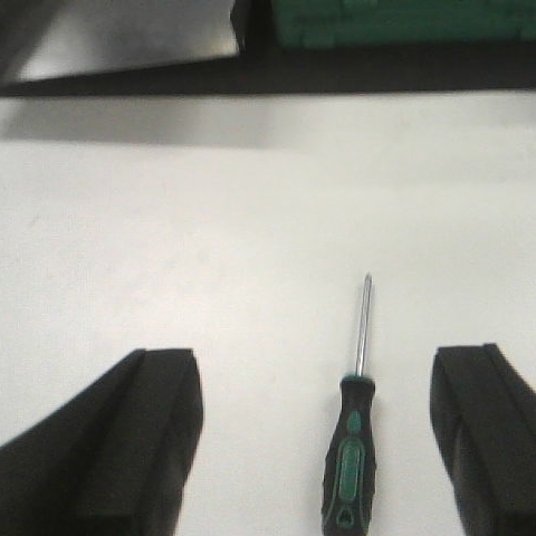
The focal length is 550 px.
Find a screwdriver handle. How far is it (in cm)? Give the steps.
Position in the image: (351, 466)
Edge pixels: (328, 454), (374, 457)
Apparent span = sqrt((374 - 328)**2 + (457 - 454)**2) = 46 px
Real span ~ 2.8 cm
Distance from the camera = focal length * real span / apparent span = 550 * 2.8 / 46 = 33.5 cm
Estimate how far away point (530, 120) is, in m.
0.603
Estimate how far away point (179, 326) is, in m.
0.442
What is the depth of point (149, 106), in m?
0.637
